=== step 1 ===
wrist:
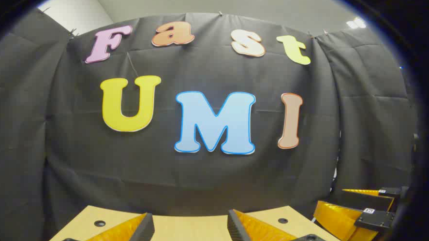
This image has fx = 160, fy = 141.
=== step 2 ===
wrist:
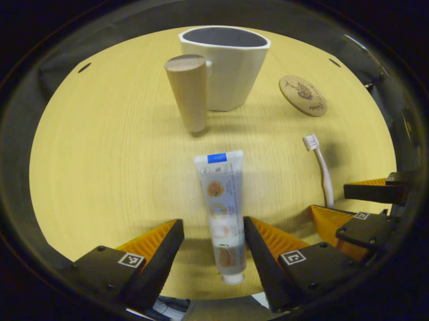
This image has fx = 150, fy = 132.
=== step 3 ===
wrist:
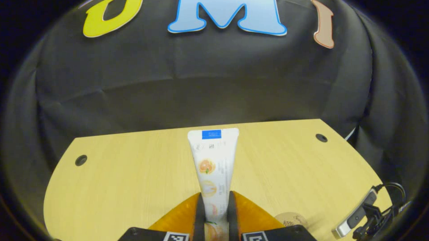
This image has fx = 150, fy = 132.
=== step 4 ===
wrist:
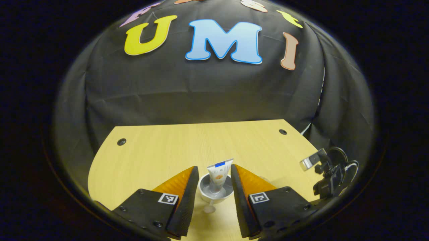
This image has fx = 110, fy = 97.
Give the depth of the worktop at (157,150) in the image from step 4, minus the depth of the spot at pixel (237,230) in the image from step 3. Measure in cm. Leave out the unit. 32.0
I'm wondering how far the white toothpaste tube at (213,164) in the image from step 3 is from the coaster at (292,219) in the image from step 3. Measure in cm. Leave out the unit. 28.2
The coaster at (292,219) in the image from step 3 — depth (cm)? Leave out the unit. 19.9
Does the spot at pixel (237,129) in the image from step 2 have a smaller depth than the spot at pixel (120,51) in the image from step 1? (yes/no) yes
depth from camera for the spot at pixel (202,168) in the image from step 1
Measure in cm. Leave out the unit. 71.5
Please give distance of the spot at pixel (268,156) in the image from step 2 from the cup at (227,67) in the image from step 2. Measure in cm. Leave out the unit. 12.8
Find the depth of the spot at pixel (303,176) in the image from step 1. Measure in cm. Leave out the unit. 78.9
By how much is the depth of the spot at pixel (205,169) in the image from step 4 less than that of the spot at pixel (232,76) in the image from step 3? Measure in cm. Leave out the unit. 12.9
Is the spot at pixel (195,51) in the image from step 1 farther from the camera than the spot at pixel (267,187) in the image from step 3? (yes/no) yes
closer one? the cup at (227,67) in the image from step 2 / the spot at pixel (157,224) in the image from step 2 cup at (227,67) in the image from step 2
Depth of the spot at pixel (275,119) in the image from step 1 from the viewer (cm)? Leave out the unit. 79.5
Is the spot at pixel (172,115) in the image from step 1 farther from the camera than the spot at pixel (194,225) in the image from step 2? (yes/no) yes
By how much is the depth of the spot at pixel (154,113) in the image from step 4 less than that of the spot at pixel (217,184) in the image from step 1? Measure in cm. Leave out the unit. 15.4
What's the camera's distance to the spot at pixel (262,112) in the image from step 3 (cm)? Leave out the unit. 54.6
